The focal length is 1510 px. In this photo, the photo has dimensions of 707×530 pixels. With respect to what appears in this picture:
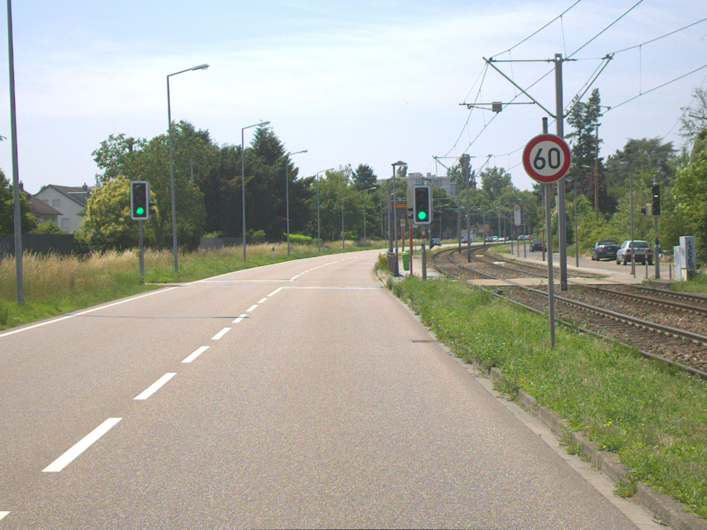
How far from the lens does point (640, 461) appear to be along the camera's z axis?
30.3 feet

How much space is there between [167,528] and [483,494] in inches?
79.6

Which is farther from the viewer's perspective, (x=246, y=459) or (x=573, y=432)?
(x=573, y=432)

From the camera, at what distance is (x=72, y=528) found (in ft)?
25.6

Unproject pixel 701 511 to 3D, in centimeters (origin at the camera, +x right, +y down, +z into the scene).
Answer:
(178, 125, 774)

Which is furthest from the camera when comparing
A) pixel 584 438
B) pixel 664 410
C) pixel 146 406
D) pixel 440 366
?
pixel 440 366

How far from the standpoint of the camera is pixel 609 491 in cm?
892

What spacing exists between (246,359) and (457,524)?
11020mm

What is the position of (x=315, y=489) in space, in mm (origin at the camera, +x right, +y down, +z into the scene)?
(-224, 1326, 9015)

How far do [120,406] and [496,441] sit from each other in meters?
3.92

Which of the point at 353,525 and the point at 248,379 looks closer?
the point at 353,525

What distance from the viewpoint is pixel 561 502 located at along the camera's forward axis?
27.5 feet

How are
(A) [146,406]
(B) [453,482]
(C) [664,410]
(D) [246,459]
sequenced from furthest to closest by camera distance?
(A) [146,406], (C) [664,410], (D) [246,459], (B) [453,482]

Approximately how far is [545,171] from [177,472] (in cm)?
951

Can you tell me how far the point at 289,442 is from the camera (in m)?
11.0

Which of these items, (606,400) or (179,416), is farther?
(179,416)

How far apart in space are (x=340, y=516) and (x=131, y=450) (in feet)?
9.57

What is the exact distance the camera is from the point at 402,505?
845 cm

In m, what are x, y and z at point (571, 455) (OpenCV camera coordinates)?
(1.50, 1.31, 10.44)

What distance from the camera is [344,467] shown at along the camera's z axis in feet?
32.4

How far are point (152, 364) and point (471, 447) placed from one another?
306 inches

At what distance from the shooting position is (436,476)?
30.9ft

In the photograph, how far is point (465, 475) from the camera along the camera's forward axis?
31.1ft
